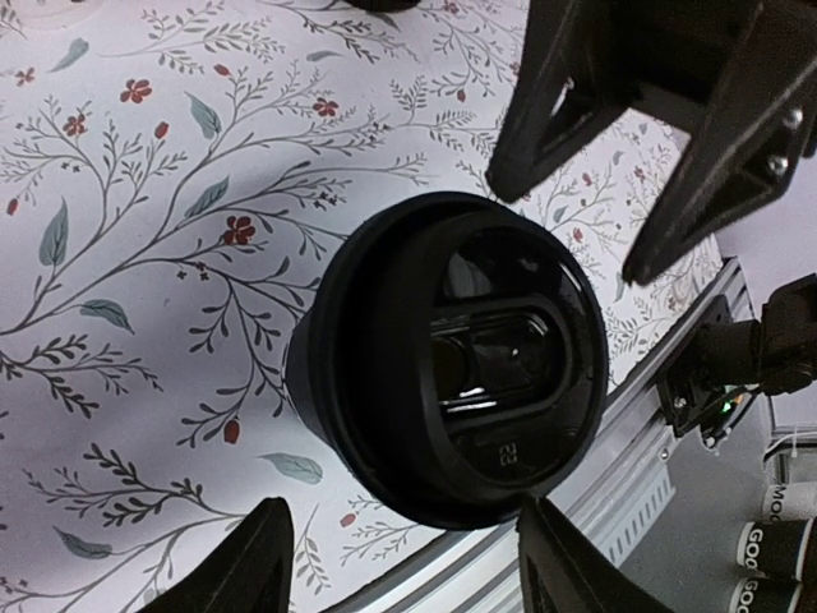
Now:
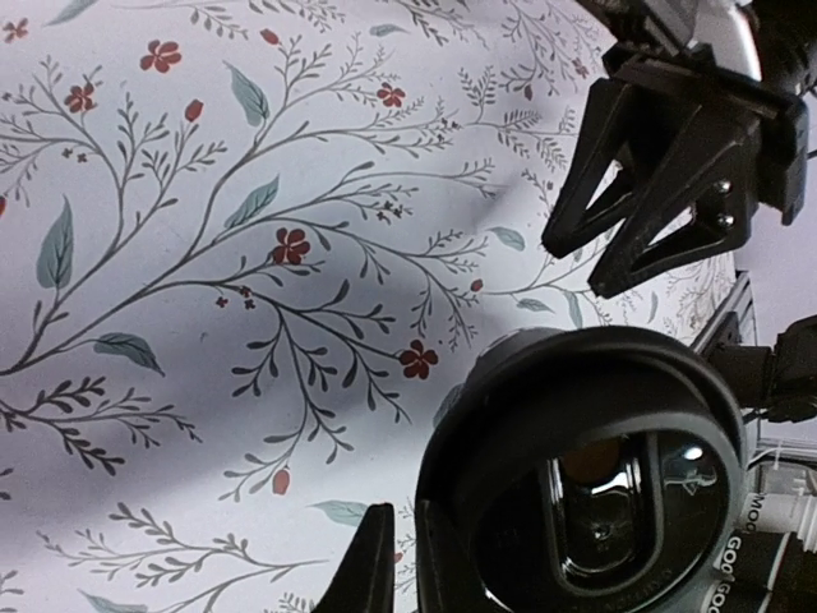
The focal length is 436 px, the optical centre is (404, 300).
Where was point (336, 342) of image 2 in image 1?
[279, 309]
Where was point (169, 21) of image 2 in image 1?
[141, 64]
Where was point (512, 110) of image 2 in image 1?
[444, 111]
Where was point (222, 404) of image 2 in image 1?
[181, 358]
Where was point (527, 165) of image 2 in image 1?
[462, 157]
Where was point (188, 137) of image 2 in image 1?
[157, 150]
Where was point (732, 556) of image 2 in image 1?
[755, 549]
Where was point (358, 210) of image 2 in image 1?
[296, 200]
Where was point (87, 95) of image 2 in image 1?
[80, 122]
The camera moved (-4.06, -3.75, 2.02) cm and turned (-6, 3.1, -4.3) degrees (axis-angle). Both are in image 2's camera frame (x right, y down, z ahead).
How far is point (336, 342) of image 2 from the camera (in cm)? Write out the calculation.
Same point in image 1: (279, 309)
Lens distortion: small
Corrected for the turn = (279, 309) rotated by (6, -3.1, 4.3) degrees = (254, 253)
Parallax in y = 253 - 342 = -89 px
Pixels from centre = 253 - 300 = -47 px
Depth = (focal length * move down - pixels from centre * move ahead) / parallax = (436 * (-3.75) - (-47) * 2.02) / (-89) = (-1635 - (-94.94)) / (-89) = -1540.06 / (-89) = 17.3 cm
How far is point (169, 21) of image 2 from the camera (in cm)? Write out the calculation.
Same point in image 1: (141, 64)
Lens distortion: too large to triangulate
Estimated depth: about 13.5 cm
